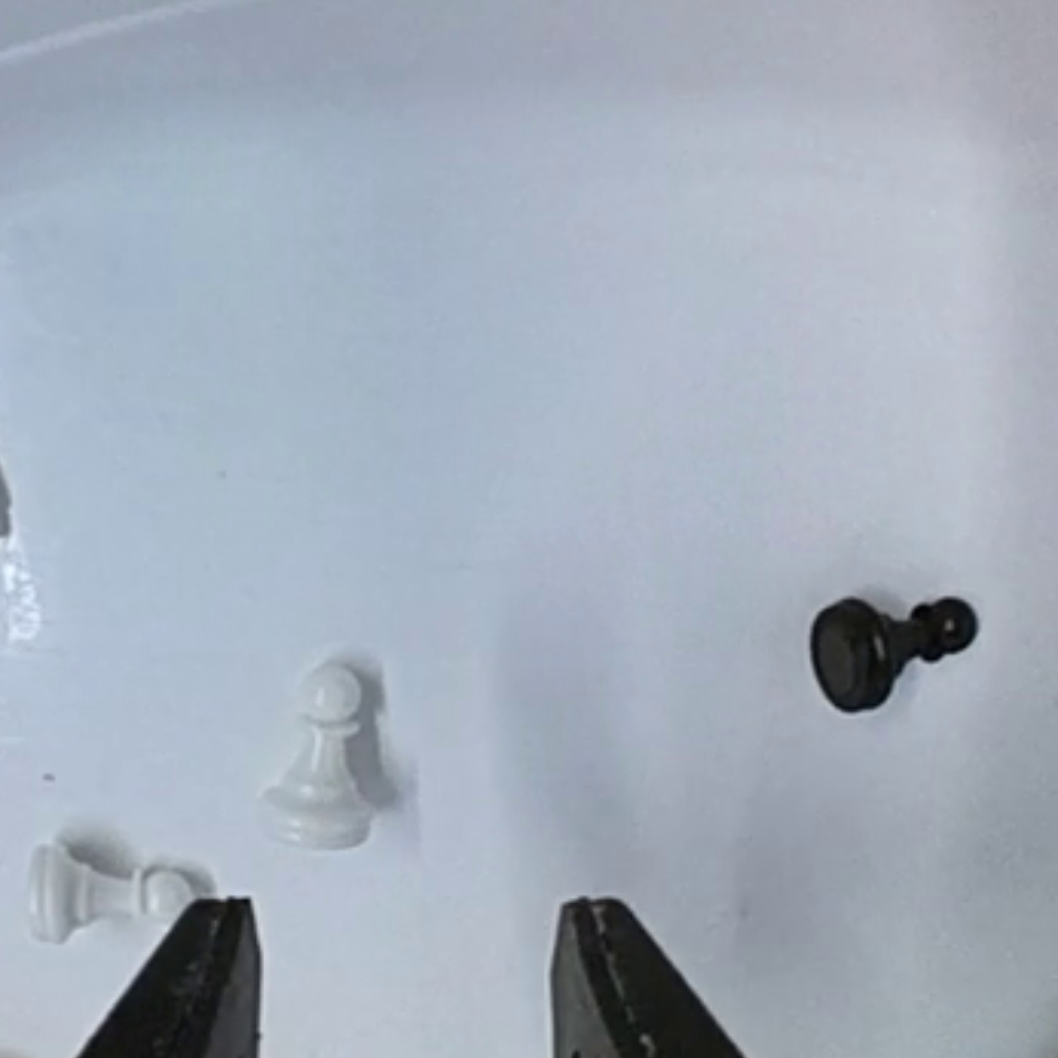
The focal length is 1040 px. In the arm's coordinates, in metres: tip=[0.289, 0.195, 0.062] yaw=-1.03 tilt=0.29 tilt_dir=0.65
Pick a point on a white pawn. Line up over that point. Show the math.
White pawn: pixel (316, 811)
Going straight down, the gripper lands at: (414, 745)
Offset right in the image: about -0.015 m
Offset up in the image: about -0.011 m
Image right, in the arm's axes = (cos(yaw), sin(yaw)) = (cos(-1.03), sin(-1.03)) = (0.515, -0.857)
Image up, in the arm's axes = (-sin(yaw), cos(yaw)) = (0.857, 0.515)
Move = offset right * image right + offset up * image up = -0.015 * (0.515, -0.857) + (-0.011) * (0.857, 0.515) = (-0.017, 0.007) m
Target = tip + move = (0.289, 0.195) + (-0.017, 0.007) = (0.272, 0.202) m
Length of the move = sqrt((-0.017)^2 + 0.007^2) = 0.018 m
Lined up before the move (within 0.02 m)? 0.018 < 0.02, so yes
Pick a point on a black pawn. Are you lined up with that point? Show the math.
Black pawn: pixel (857, 649)
Going straight down, the gripper lands at: (414, 745)
Offset right in the image: about 0.060 m
Offset up in the image: about 0.016 m
Image right, in the arm's axes = (cos(yaw), sin(yaw)) = (cos(-1.03), sin(-1.03)) = (0.515, -0.857)
Image up, in the arm's axes = (-sin(yaw), cos(yaw)) = (0.857, 0.515)
Move = offset right * image right + offset up * image up = 0.060 * (0.515, -0.857) + 0.016 * (0.857, 0.515) = (0.045, -0.043) m
Target = tip + move = (0.289, 0.195) + (0.045, -0.043) = (0.334, 0.152) m
Length of the move = sqrt(0.045^2 + (-0.043)^2) = 0.062 m
Lined up (within 0.02 m)? 0.062 >= 0.02, so no
